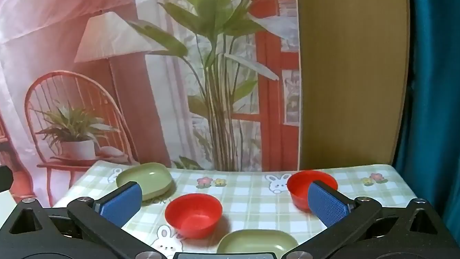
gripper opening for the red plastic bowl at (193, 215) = 4.5 inches
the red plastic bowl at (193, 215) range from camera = 21.0 inches
